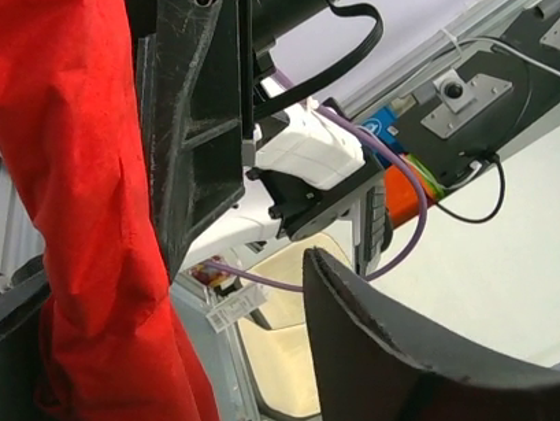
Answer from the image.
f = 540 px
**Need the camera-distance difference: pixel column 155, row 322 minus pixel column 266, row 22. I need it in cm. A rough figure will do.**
-16

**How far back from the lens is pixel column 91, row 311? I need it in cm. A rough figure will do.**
8

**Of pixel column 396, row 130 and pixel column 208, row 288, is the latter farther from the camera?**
yes

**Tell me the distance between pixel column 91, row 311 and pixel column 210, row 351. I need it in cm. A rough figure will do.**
90

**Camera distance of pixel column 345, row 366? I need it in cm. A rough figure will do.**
10

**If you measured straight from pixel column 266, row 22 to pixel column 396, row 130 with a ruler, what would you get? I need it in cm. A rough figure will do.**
61

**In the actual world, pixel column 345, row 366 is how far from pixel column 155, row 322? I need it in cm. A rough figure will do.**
4

